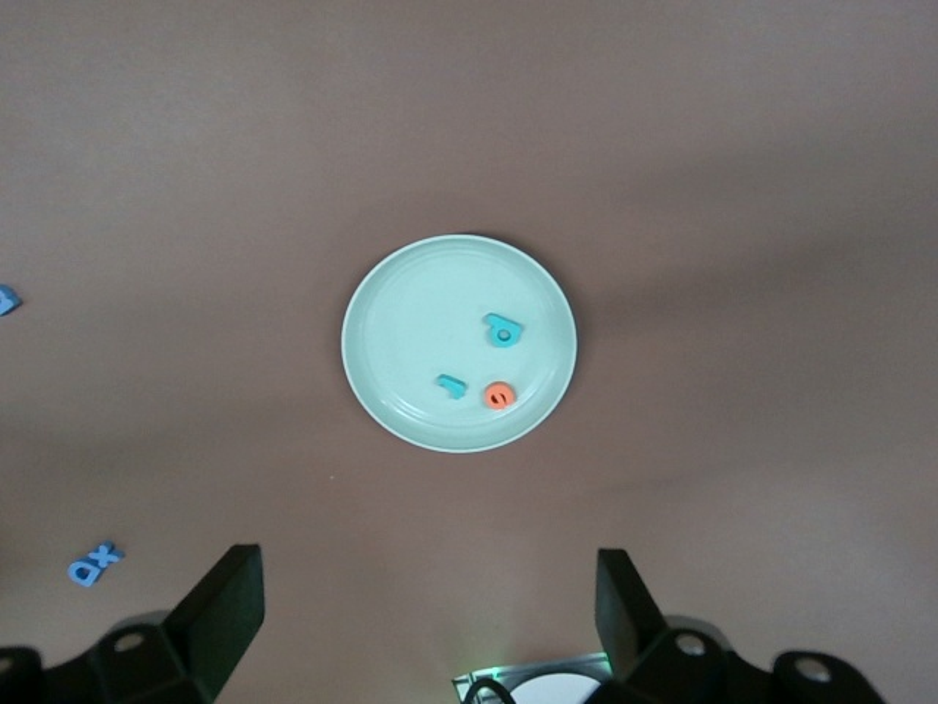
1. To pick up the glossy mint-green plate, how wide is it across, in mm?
About 197 mm across.
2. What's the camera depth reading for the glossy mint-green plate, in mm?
The glossy mint-green plate sits about 495 mm away.
